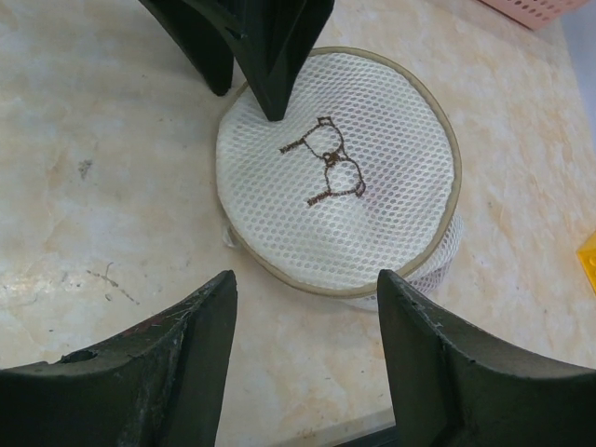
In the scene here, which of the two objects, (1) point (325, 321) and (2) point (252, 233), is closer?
(2) point (252, 233)

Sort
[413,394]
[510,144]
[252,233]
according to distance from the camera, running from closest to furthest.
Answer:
[413,394], [252,233], [510,144]

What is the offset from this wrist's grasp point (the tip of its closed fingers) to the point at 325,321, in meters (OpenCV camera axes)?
(0.016, 0.047, 0.131)

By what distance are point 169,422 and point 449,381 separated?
5.5cm

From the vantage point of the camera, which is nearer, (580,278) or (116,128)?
(116,128)

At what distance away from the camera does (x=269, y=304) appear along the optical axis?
26.4 cm

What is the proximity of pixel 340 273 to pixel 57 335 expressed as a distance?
152 mm

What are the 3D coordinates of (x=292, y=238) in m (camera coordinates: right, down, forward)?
(-0.003, 0.009, 0.241)

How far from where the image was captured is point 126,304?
8.86 inches

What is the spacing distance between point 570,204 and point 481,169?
0.165 meters

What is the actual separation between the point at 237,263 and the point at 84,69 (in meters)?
0.149

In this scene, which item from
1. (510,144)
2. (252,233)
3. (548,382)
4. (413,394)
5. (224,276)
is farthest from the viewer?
(510,144)

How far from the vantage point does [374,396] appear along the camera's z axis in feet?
0.929

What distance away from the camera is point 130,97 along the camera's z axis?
0.256m

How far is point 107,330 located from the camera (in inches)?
8.57

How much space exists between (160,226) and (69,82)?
99 mm

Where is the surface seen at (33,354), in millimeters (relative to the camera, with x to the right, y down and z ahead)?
(-129, 64, 201)

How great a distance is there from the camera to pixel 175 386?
0.084m

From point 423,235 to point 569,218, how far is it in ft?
1.125

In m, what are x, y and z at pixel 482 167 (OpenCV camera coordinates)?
(0.194, -0.059, 0.411)

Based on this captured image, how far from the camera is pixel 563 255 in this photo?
1.458 feet

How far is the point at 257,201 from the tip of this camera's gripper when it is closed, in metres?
0.106

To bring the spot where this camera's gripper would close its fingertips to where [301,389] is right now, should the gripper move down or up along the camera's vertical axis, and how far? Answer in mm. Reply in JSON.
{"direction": "down", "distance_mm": 86}

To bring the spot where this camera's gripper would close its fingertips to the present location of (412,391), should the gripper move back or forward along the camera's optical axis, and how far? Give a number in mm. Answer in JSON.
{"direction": "back", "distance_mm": 51}

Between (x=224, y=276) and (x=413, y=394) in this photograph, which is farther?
(x=224, y=276)

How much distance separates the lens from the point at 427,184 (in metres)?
0.249

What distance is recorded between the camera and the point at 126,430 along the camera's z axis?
0.206 ft
